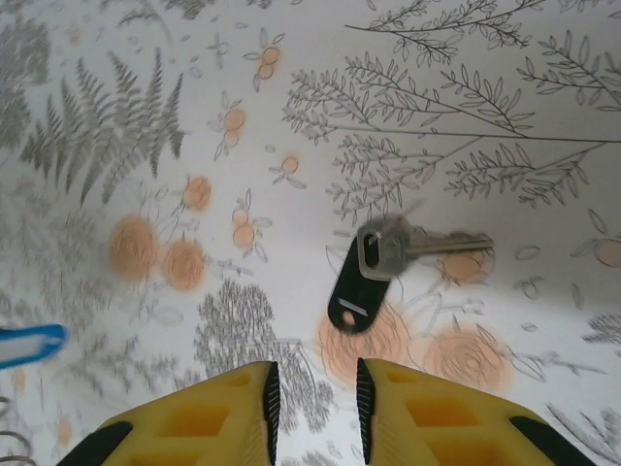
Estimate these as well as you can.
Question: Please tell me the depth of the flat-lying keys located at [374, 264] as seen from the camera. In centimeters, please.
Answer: ~15.9cm

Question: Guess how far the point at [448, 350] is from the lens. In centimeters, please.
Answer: ~14.9cm

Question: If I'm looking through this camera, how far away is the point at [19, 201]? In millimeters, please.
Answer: ~275mm

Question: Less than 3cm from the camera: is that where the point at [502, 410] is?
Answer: no

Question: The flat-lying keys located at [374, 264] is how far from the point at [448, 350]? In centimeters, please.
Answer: ~4.5cm

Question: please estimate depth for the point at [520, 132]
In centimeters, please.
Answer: ~14.3cm

